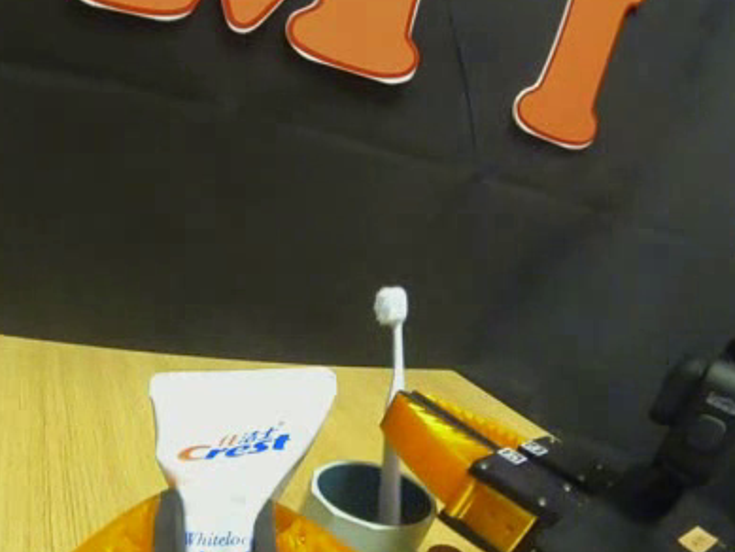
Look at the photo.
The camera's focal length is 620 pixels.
Tell me the distance from the camera to the spot at (688, 346).
=> About 80.8cm from the camera.
Measure the straight-line distance from the spot at (267, 462) to the spot at (478, 210).
=> My estimate is 68.2cm.
Give me the depth of the spot at (478, 210).
=> It's 78.2cm away.
What margin of depth does the spot at (467, 343) have over the spot at (148, 267)?
=> Roughly 31.1cm.
What is the depth value of the spot at (206, 490)?
=> Estimated at 12.7cm.
I want the depth gap: how far behind the spot at (267, 462) is the spot at (494, 341)?
=> 80.3cm farther.
